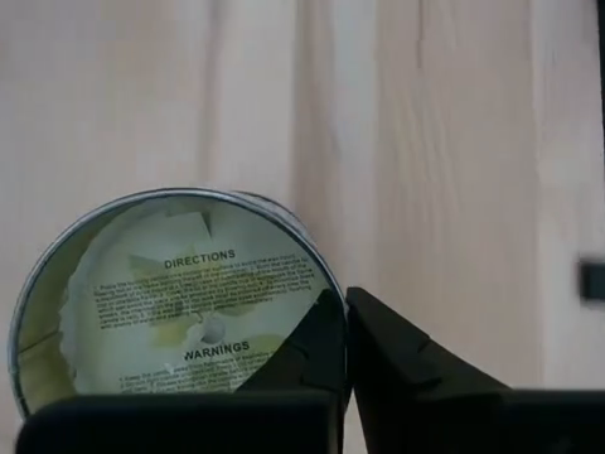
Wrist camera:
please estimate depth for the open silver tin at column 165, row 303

approx. 4.5 inches

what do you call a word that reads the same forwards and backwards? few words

A palindrome

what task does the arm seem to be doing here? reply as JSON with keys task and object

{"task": "grasping or handling by the rim", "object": "round metal container with a printed label inside"}

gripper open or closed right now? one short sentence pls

The gripper looks closed or nearly closed, with its black fingers close together over the rim.

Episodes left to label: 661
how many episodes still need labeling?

661 episodes

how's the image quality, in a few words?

Soft and slightly blurry, dim light

